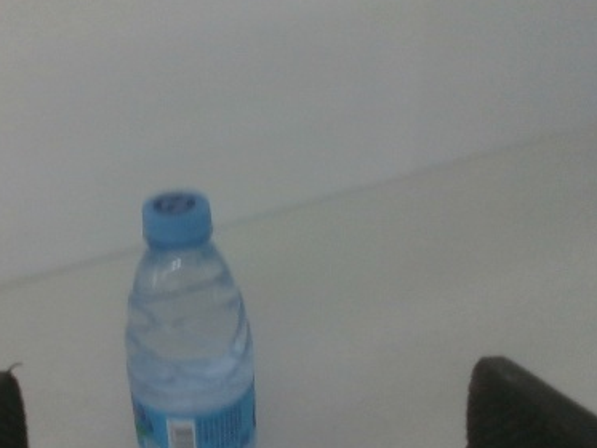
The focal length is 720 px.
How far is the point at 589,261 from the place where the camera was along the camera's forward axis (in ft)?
1.946

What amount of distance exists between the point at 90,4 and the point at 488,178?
414 mm

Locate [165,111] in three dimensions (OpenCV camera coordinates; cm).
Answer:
(-10.7, -9.1, 57.9)

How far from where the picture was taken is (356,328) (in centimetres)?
52.0

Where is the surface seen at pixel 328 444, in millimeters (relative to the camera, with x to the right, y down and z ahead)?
(17, 128, 423)

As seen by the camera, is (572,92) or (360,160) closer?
(360,160)

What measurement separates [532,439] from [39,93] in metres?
0.489

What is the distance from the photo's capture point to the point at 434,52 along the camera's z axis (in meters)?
0.704

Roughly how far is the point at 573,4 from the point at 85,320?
58.1cm

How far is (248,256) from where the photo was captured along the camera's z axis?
0.603m

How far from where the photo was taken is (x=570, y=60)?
80.5 centimetres

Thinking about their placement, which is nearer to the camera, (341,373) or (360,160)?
(341,373)

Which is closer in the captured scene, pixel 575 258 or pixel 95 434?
pixel 95 434

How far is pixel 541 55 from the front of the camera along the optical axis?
0.780 meters

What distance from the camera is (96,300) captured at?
0.550 m

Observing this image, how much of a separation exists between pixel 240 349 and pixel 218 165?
28.9 cm

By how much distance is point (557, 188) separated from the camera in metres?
0.707

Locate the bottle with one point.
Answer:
[192, 346]
